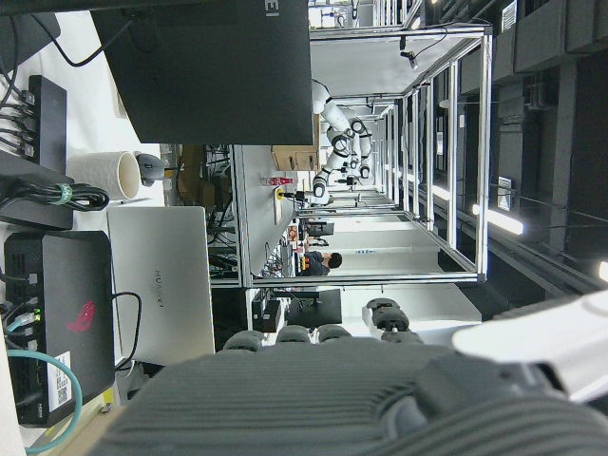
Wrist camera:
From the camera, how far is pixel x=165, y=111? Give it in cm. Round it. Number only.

77

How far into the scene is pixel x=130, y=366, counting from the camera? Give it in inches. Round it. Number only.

35

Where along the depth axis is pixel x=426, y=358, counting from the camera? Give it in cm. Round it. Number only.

10

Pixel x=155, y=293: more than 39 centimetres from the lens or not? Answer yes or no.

Yes

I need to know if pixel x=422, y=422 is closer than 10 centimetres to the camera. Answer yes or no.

Yes

